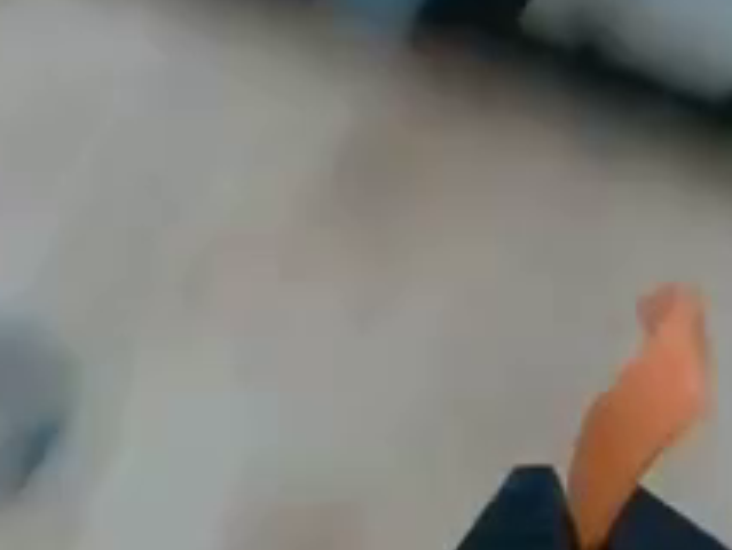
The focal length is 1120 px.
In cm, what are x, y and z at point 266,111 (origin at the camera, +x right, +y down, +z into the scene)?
(-4.4, -7.4, 51.7)

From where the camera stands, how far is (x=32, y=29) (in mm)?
510

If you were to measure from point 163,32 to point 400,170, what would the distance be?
0.13m

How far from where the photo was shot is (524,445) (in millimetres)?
438

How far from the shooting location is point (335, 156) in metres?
0.51

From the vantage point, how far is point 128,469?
389 mm

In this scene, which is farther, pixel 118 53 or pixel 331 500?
pixel 118 53

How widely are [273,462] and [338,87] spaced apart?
208mm

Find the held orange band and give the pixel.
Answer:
[640,407]

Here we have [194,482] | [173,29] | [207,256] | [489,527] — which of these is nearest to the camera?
[489,527]

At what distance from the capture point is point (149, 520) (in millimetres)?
380

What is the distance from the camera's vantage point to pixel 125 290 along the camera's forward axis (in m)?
0.44

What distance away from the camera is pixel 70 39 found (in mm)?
513

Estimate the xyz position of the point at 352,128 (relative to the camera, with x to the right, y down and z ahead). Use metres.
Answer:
(-0.005, -0.068, 0.525)

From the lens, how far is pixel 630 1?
2.014 feet

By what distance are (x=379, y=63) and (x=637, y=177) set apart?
142 millimetres

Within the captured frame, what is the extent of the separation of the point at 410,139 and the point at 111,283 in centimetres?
16.8

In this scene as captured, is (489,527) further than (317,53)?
No
